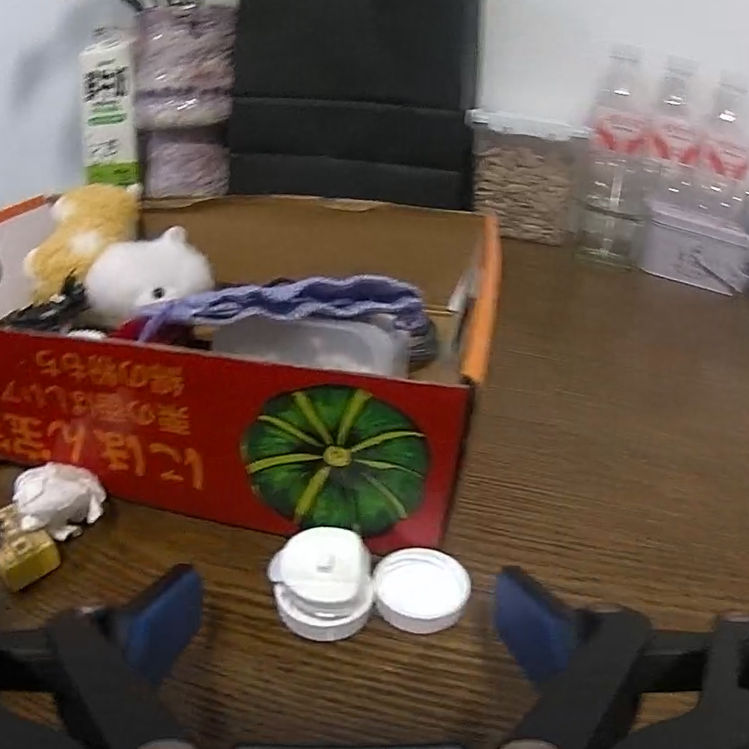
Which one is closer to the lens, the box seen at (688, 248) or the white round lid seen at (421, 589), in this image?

The white round lid.

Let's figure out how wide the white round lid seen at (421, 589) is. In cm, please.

3cm.

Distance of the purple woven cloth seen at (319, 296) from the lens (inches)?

9in.

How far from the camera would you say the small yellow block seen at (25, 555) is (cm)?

19cm.

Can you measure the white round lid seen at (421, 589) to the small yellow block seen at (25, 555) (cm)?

13cm.

